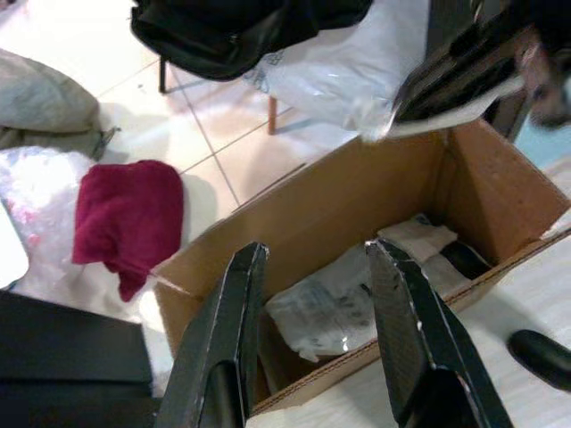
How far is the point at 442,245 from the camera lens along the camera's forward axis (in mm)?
623

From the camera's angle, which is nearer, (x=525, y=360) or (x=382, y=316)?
(x=382, y=316)

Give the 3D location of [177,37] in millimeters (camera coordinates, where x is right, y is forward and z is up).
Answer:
(-183, 591, 284)

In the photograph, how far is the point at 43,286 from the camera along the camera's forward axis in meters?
0.837

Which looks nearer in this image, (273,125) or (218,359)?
(218,359)

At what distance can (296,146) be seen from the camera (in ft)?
3.308

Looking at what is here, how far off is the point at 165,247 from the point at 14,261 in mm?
315

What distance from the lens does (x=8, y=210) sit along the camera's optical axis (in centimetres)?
82.9

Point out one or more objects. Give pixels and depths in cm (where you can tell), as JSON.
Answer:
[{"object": "box", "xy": [357, 188]}, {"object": "packet", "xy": [322, 308], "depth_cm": 61.3}]

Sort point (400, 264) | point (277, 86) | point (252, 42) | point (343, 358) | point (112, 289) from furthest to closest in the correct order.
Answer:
point (112, 289) → point (277, 86) → point (252, 42) → point (343, 358) → point (400, 264)

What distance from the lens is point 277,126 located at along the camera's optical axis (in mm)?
1054

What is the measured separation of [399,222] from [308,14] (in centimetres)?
38.4

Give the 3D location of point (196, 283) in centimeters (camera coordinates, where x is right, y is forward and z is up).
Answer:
(-12.9, 50.2, -9.8)

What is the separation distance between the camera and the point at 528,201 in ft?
1.346

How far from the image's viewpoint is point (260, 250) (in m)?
0.105

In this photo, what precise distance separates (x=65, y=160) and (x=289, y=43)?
654 millimetres

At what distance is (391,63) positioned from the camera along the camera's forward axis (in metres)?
0.675

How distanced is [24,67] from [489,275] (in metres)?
1.153
